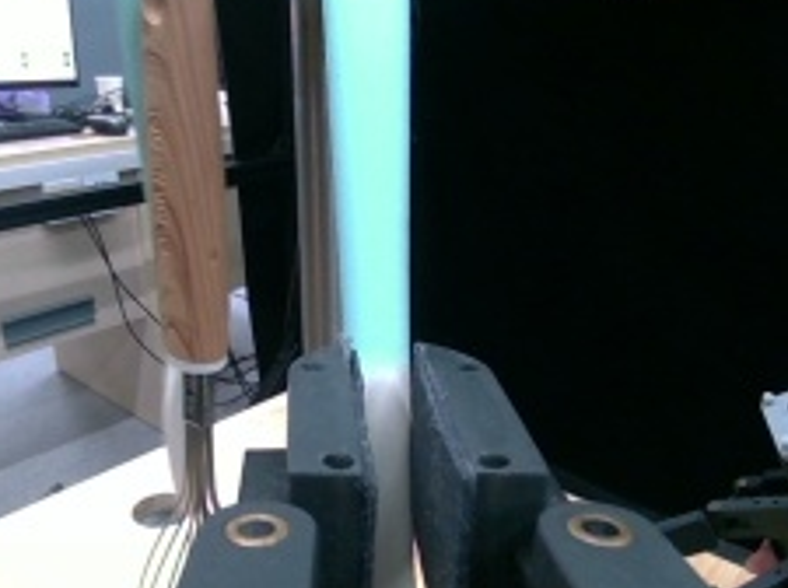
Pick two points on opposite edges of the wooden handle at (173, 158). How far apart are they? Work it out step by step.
Real size ≈ 1.8 cm
Opposite edges: (149, 160), (219, 157)
Size in the image = sqrt((219 - 149)^2 + (160 - 157)^2) = 70 px
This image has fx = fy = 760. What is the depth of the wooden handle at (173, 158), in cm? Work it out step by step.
Distance = focal length * real size / size in the image = 760 * 1.8 / 70 = 19.5 cm
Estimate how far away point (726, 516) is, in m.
0.418
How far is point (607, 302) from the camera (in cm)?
106.3
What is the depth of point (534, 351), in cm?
117.4
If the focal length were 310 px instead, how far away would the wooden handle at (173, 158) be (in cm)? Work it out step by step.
Distance = focal length * real size / size in the image = 310 * 1.8 / 70 = 8.0 cm
